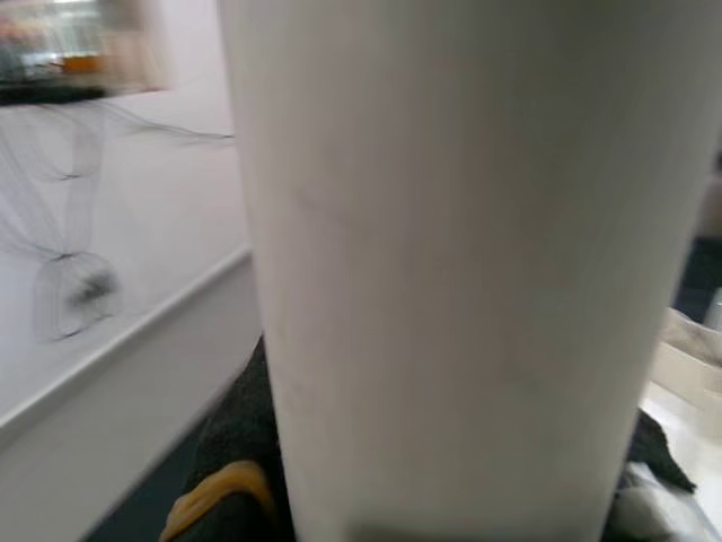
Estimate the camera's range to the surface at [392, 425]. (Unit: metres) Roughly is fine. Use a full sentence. The distance from the camera to the surface at [392, 425] is 0.05 metres.
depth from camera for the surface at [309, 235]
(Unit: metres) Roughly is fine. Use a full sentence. From the lens, the surface at [309, 235] is about 0.05 metres away.
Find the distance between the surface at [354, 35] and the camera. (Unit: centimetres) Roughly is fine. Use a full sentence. Measured from the camera, the surface at [354, 35] is 4 centimetres away.
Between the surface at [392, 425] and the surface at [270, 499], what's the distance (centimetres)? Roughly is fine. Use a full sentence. The straight-line distance between the surface at [392, 425] and the surface at [270, 499] is 2 centimetres.
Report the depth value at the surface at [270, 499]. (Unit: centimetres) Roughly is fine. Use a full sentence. The range from the camera to the surface at [270, 499] is 6 centimetres.
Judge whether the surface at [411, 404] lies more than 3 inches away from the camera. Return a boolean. False
